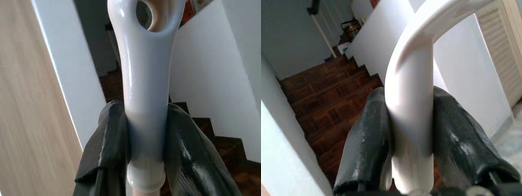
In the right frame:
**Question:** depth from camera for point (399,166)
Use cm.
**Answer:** 8.1 cm

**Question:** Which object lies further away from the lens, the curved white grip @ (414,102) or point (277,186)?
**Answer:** Point (277,186)

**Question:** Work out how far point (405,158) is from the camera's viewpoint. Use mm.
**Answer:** 77 mm

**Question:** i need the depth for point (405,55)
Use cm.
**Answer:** 6.0 cm

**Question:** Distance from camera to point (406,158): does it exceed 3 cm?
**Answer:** Yes

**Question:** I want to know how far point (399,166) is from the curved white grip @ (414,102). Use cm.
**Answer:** 3.6 cm

